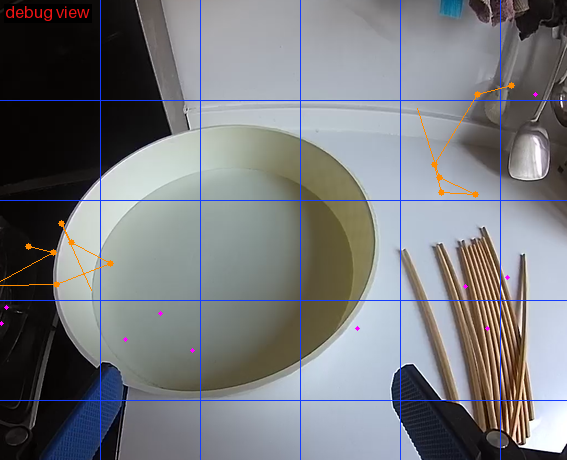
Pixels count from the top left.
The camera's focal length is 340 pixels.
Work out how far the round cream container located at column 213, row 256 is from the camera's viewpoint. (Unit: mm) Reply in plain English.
318 millimeters or so.

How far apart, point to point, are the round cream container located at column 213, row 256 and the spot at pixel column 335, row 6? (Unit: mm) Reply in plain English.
About 339 millimeters, straight-line.

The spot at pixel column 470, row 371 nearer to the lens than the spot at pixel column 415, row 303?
yes

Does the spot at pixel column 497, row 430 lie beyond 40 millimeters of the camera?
yes

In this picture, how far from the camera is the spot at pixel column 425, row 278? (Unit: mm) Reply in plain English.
It's 332 millimeters away.

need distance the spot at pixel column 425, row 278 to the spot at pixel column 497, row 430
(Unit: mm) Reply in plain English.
Somewhere around 284 millimeters.

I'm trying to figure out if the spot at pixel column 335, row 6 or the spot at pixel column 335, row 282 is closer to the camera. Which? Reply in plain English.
The spot at pixel column 335, row 282 is closer to the camera.

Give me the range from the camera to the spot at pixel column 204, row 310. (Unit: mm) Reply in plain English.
That's 282 millimeters.

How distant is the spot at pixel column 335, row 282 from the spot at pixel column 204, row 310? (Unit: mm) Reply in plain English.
Just about 120 millimeters.

